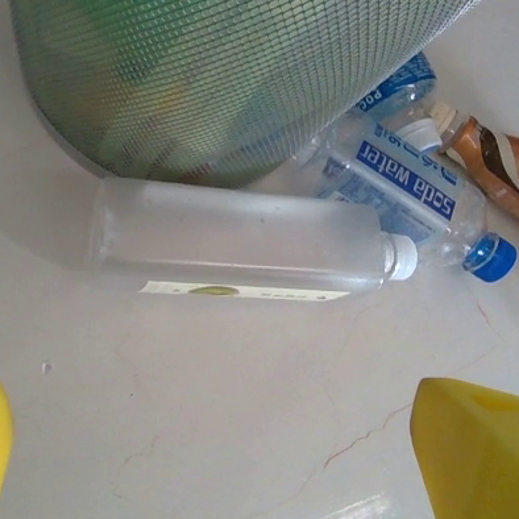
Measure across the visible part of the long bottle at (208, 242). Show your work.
Real span ≈ 20.3 cm
Edge pixels: (93, 231), (417, 263)
Span in pixels = sqrt((417 - 93)^2 + (263 - 231)^2) = 326 px
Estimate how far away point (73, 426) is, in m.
0.28
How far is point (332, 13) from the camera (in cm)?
16.9
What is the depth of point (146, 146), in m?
0.28
